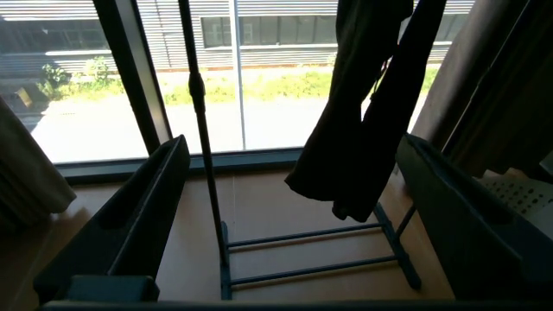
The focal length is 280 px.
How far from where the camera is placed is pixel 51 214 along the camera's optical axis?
1364mm

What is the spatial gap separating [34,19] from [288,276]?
4.571ft

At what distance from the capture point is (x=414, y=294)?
110.2 cm

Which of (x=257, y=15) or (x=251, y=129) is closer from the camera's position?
(x=257, y=15)

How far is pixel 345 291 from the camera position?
110.7 cm

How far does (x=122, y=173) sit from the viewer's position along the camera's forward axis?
4.903 ft

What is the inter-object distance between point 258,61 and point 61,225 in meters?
1.205

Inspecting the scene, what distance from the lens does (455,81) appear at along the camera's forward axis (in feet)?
3.956

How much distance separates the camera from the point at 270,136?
1.521 meters

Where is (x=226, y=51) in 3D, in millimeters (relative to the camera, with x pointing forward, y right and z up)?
(1172, -196, 435)

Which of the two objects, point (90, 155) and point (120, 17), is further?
point (90, 155)

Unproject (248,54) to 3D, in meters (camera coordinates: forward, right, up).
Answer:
(1.192, -0.107, 0.427)

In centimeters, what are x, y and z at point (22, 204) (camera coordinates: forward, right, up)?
(125.0, -113.4, -22.3)

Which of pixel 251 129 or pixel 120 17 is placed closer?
pixel 120 17

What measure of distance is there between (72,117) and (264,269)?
45.98 inches

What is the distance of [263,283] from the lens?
112.4cm

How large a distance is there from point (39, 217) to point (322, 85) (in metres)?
1.484

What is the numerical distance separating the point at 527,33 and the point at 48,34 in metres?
1.733

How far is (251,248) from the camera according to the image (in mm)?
1238

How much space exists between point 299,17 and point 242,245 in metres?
0.983

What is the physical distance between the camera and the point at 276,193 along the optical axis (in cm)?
147.6
